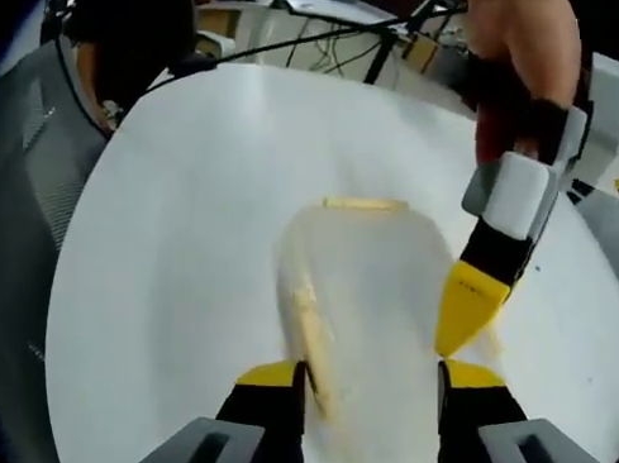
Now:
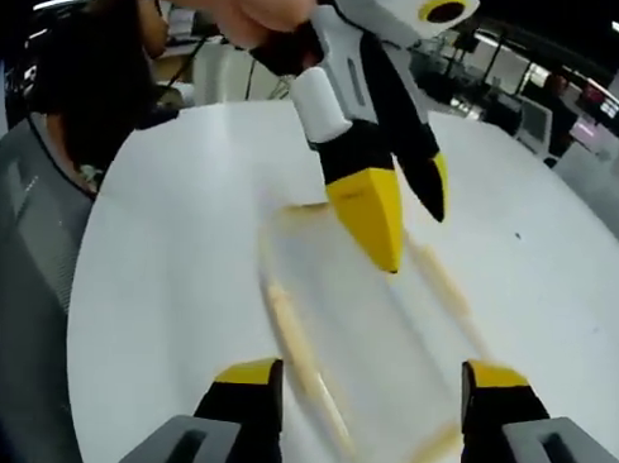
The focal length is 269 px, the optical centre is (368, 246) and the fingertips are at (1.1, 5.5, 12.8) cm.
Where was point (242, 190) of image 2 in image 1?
[274, 166]
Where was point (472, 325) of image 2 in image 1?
[500, 365]
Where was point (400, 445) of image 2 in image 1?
out of view
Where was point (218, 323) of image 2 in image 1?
[224, 311]
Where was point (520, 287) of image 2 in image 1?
[535, 324]
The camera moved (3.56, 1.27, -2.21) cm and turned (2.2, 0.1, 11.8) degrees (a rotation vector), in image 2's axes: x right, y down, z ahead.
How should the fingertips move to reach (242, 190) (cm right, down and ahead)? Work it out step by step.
Match in image 1: (274, 166)
Lens distortion: too large to triangulate
Depth by eye ≈ 29.0 cm
Right of the camera ≈ -14.9 cm
Down from the camera ≈ -6.6 cm
Offset = (right, down, depth) − fingertips = (-14.9, -6.6, 29.0) − (1.1, 5.5, 12.8) = (-16.0, -12.1, 16.2) cm
Would the fingertips close on that exact spot? no
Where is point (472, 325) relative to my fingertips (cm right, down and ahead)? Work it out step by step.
Match in image 1: (500, 365)
Lens distortion: too large to triangulate
Depth by eye ≈ 24.4 cm
Right of the camera ≈ 10.4 cm
Down from the camera ≈ 7.9 cm
Offset = (right, down, depth) − fingertips = (10.4, 7.9, 24.4) − (1.1, 5.5, 12.8) = (9.3, 2.4, 11.6) cm
Would the fingertips close on that exact spot? no
